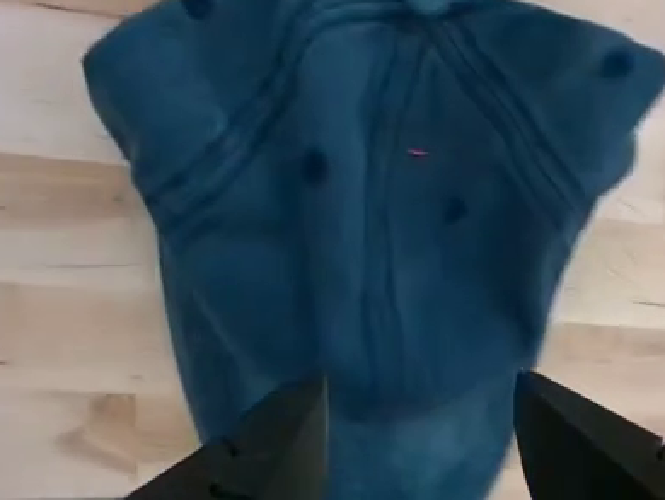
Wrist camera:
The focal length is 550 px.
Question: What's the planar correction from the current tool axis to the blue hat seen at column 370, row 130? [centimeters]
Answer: Left 1.3cm, then up 4.5cm

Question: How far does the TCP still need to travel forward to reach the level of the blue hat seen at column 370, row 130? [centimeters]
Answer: 9.2cm

